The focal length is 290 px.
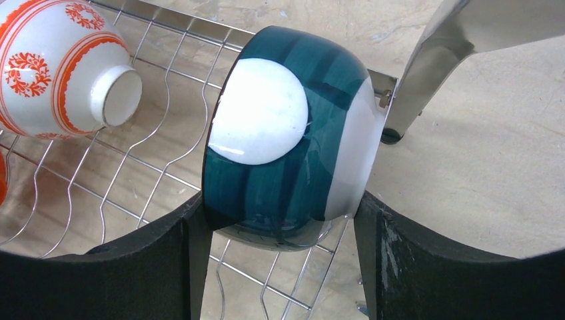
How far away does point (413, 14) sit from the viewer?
0.894 feet

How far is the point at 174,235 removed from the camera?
9.2cm

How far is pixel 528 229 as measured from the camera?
0.733 ft

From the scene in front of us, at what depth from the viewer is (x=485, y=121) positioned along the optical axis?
0.244m

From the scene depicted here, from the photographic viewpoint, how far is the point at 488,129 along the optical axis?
24.2cm

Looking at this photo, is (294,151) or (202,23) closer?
(294,151)

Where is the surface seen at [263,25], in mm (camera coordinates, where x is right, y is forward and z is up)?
(-25, 297, 144)

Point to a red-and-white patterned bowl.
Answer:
(60, 67)

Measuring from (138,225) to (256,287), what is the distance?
0.425 ft

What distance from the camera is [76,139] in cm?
31.0

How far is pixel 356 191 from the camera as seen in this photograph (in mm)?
123

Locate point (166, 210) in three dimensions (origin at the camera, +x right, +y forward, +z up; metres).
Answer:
(-0.116, 0.276, -0.043)

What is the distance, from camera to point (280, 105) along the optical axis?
0.107m

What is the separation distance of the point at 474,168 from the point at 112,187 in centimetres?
33.8

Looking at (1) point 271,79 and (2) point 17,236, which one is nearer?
(1) point 271,79

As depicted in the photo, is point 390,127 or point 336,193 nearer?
point 336,193

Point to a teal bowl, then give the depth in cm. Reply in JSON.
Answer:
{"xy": [286, 133], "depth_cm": 10.6}

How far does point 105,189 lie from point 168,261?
254 mm

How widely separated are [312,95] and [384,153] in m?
0.164
